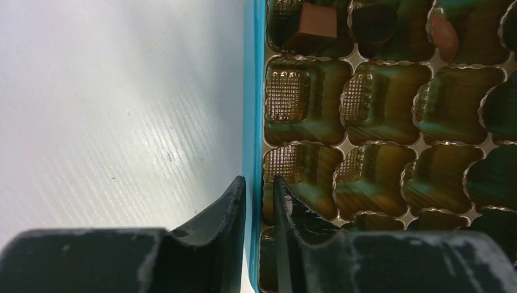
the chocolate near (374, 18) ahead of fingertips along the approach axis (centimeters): 6
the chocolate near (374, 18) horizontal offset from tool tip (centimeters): right: 6
